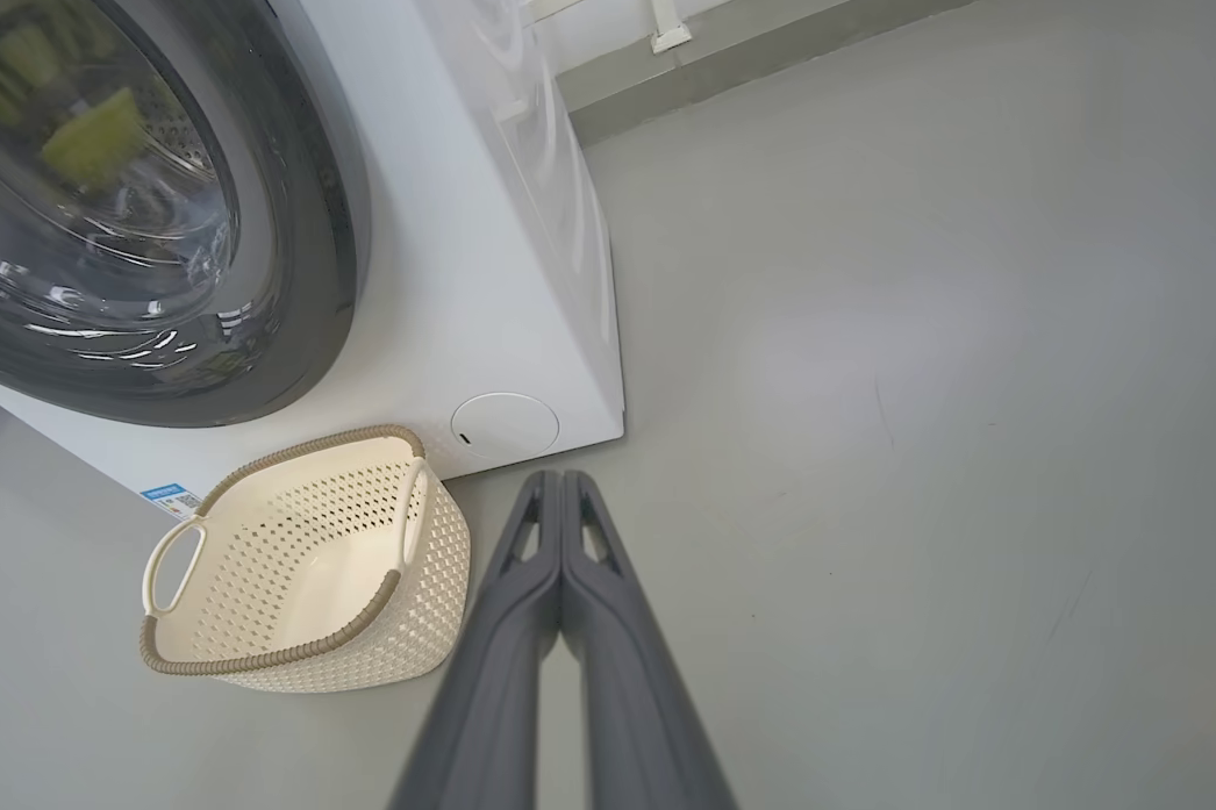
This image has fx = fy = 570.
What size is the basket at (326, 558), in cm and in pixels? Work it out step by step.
Physical size ≈ 30.5 cm
Edges: (149, 558), (469, 558)
Apparent size = 469 - 149 = 320 px
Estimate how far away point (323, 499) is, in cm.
60.9
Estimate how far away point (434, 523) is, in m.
0.488
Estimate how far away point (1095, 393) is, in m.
0.409
